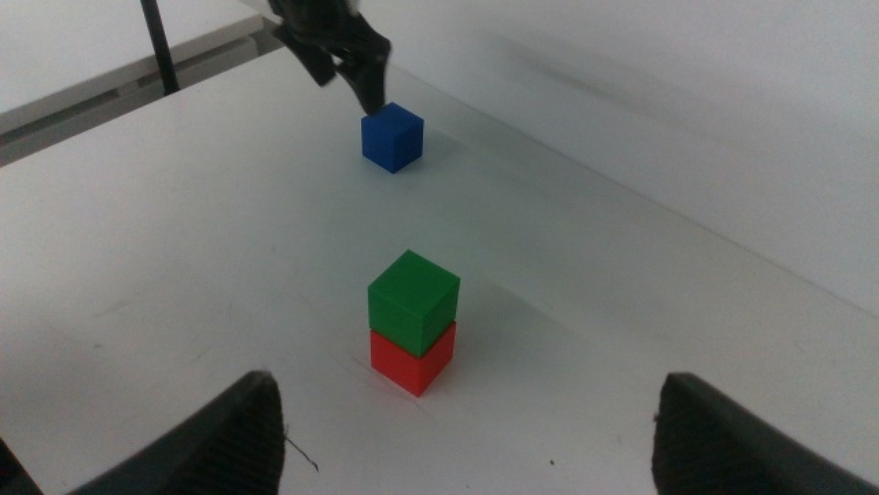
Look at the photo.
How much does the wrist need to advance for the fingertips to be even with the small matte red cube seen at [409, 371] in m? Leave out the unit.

0.33

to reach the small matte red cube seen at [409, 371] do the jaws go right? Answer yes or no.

no

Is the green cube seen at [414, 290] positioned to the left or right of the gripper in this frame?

left

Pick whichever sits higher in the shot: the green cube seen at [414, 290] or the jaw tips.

the green cube seen at [414, 290]

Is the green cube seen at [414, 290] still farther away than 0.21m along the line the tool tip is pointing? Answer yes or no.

yes

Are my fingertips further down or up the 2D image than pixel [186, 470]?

up

